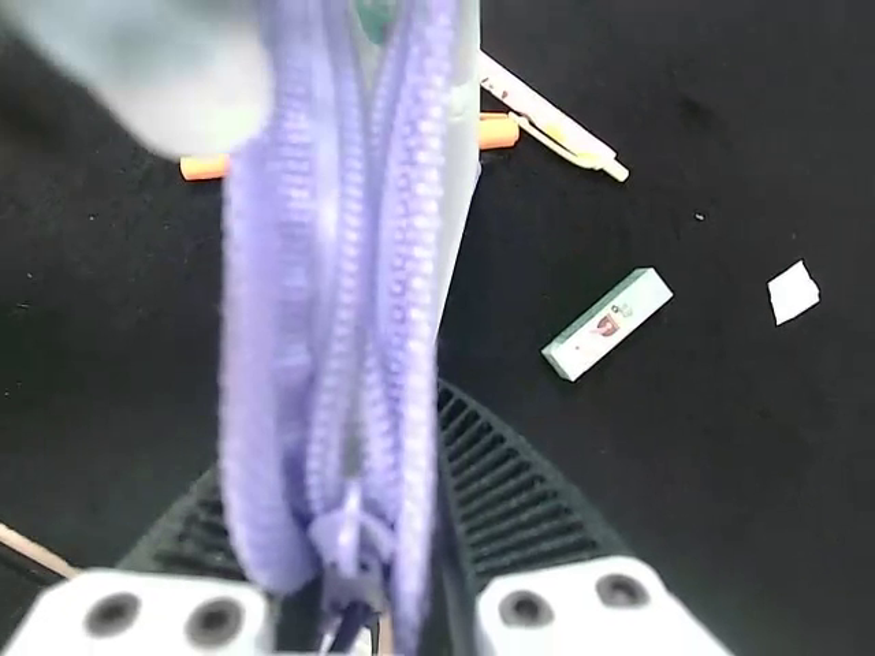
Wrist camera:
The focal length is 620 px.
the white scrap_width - 2.4 cm
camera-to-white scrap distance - 29.5 cm
